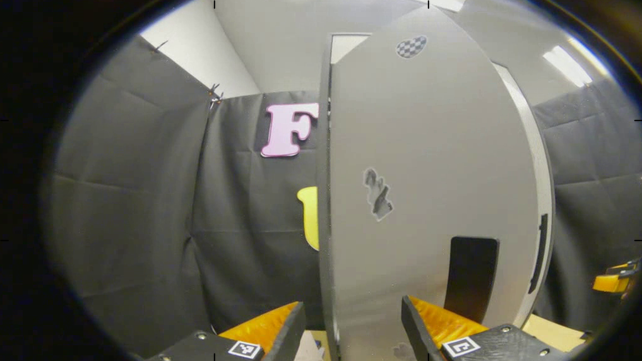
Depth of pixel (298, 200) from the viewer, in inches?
33.9 inches

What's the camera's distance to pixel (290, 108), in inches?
38.9 inches

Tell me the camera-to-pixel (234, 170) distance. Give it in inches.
34.9 inches

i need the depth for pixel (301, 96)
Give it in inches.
40.3 inches

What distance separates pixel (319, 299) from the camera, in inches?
28.9 inches

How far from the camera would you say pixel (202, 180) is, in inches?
33.6 inches

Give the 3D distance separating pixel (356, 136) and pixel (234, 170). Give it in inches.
30.0 inches

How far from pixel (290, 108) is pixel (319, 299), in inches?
41.4 inches

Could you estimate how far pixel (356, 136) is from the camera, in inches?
10.8 inches

